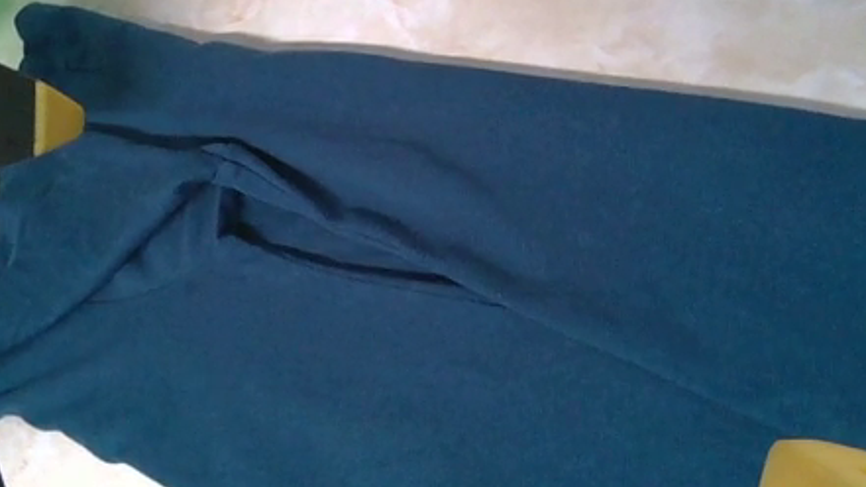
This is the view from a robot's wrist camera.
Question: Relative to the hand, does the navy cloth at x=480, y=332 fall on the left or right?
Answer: right

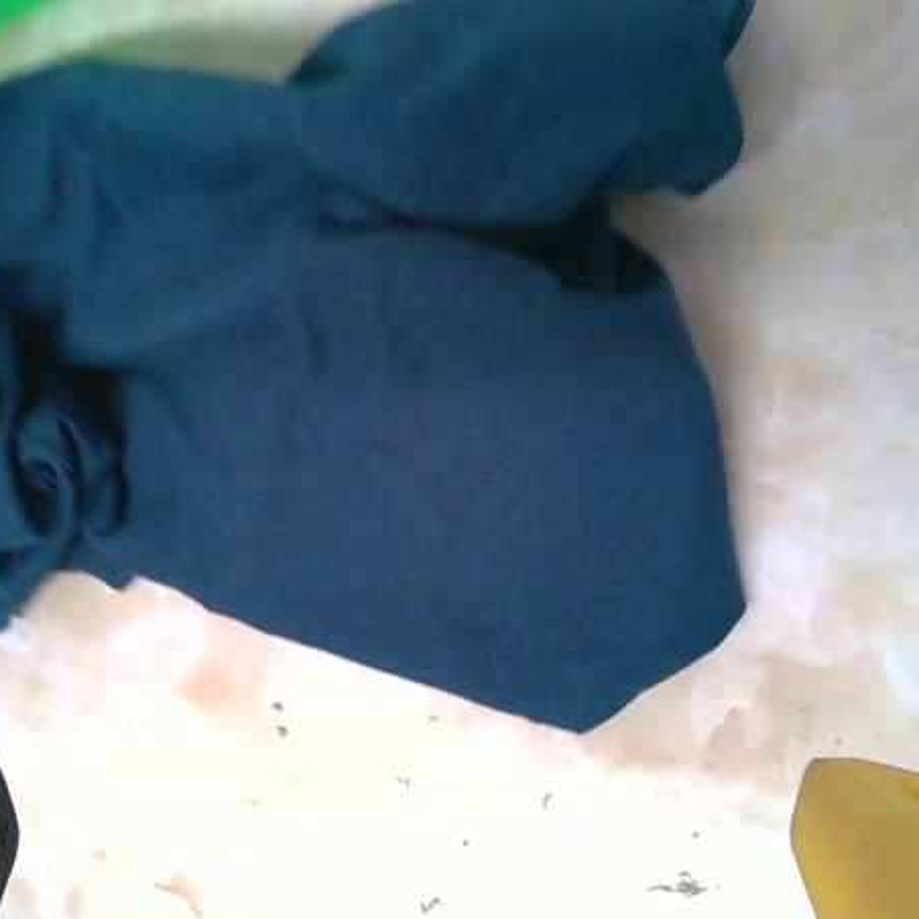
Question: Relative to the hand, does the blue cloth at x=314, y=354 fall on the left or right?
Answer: left

